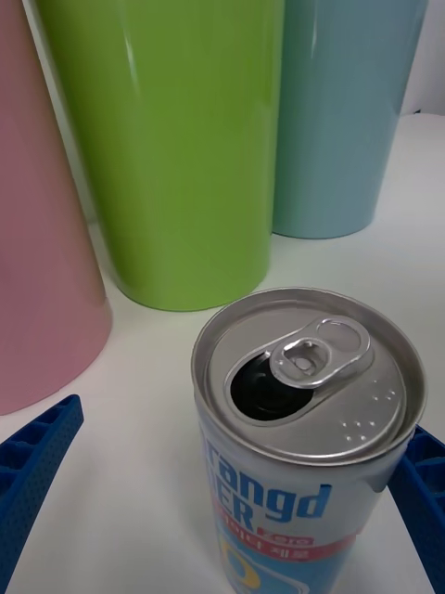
Range to the surface at (163,157)? Report lengths in m. Just the number.
0.220
Range to the surface at (417,239)? Report lengths in m. Just the number.
0.363
Range to the surface at (249,278)? Report lengths in m. Just the number.
0.306
Range to the surface at (231,71)? Report lengths in m. Just the number.
0.201
Range to the surface at (189,483)? Report lengths in m. Just the number.
0.190
